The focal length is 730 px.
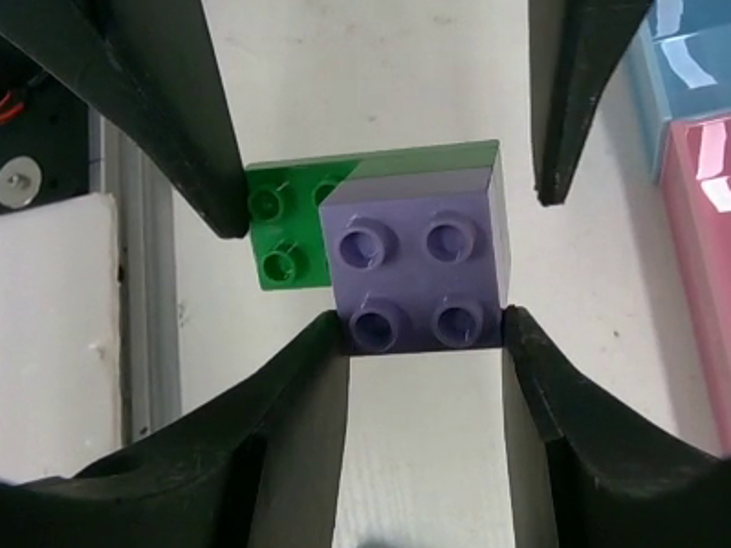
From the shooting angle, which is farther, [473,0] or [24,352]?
[24,352]

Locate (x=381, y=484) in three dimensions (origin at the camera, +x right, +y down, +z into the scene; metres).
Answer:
(0.008, 0.096, 0.338)

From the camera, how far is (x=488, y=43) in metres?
0.36

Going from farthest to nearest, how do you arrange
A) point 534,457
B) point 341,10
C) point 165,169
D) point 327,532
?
point 341,10 → point 165,169 → point 327,532 → point 534,457

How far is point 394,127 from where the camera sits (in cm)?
37.0

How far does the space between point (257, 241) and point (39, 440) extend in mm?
270

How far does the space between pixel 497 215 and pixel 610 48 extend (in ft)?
0.13

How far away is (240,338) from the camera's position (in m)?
0.37

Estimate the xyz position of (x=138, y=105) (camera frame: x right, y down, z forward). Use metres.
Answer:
(-0.040, -0.030, 0.133)

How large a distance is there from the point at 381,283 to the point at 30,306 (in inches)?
13.07

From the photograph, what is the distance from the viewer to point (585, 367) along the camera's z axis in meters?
0.32

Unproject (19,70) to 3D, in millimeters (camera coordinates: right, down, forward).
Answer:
(-192, -114, 420)

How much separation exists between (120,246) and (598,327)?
0.841ft

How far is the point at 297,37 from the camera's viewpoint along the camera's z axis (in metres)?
0.40

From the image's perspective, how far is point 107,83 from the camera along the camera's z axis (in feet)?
0.42

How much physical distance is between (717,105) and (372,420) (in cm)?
21.9

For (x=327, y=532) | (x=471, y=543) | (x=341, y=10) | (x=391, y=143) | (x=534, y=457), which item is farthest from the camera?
(x=341, y=10)

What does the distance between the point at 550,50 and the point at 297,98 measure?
273 millimetres

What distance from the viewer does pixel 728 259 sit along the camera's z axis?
0.997 feet

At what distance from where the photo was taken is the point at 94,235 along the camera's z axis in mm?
411

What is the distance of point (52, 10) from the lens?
111 mm

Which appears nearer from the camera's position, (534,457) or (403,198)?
(534,457)

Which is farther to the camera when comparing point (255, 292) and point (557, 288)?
point (255, 292)
